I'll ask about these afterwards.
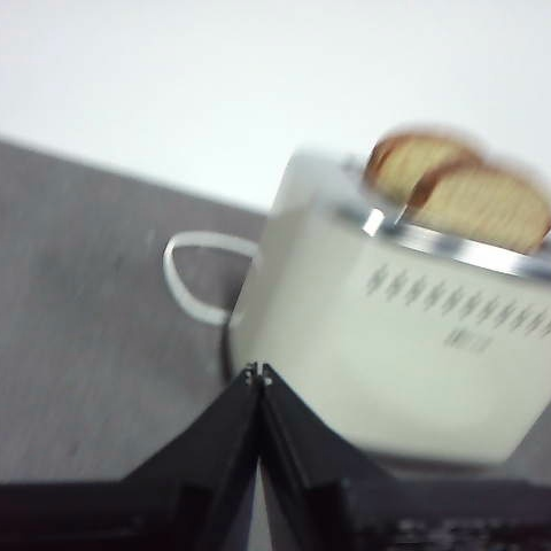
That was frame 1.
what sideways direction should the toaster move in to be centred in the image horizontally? left
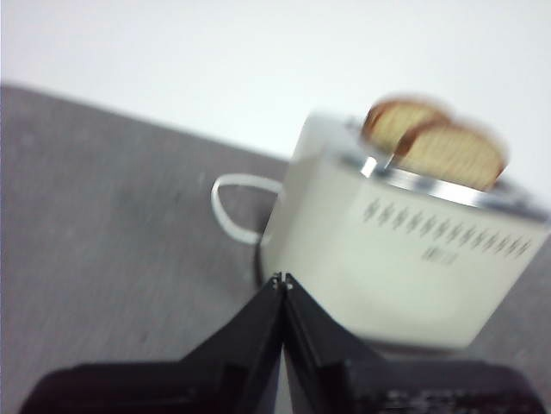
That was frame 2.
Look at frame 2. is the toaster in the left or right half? right
